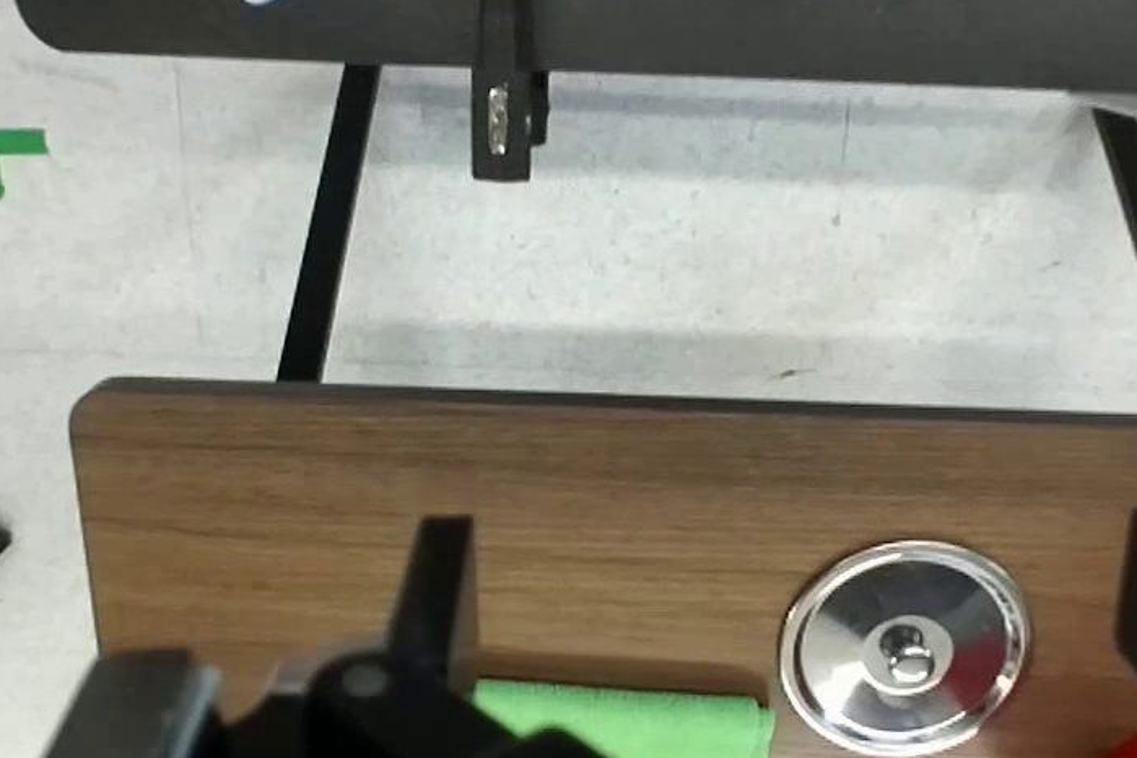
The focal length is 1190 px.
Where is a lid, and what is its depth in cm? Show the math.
Position in the image: (903, 644)
Edges: (779, 648), (1027, 648)
Apparent size = 1027 − 779 = 248 px
Actual size ≈ 9.7 cm
Distance from the camera = focal length × actual size / apparent size = 1190 × 9.7 / 248 = 46.5 cm
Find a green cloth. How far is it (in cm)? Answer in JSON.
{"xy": [687, 742], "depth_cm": 47.2}
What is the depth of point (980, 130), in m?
1.125
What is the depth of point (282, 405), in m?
0.441
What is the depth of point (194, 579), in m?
0.468
